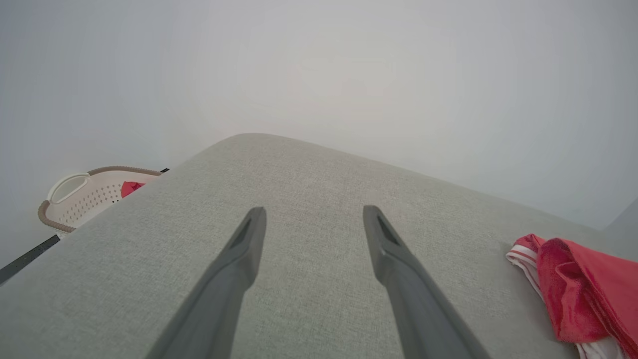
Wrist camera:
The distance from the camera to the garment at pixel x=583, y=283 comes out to 19 cm.
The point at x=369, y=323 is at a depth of 20 cm.
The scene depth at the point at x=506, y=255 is 26 cm.
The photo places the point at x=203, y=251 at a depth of 24 cm.
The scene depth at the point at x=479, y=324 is 20 cm.
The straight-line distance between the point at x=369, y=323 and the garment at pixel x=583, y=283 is 18 cm.
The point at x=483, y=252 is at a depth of 27 cm.
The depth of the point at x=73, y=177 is 57 cm.
